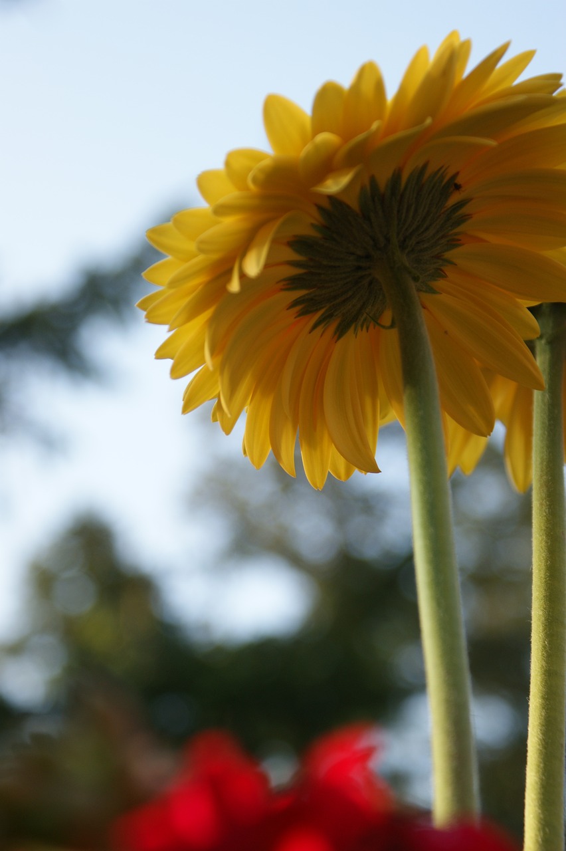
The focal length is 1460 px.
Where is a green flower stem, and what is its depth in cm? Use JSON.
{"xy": [435, 559], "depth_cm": 19.3}
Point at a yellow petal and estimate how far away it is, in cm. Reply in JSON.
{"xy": [315, 415], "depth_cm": 25.8}
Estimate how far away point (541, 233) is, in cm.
23.8
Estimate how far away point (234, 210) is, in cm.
22.5
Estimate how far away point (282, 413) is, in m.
0.255
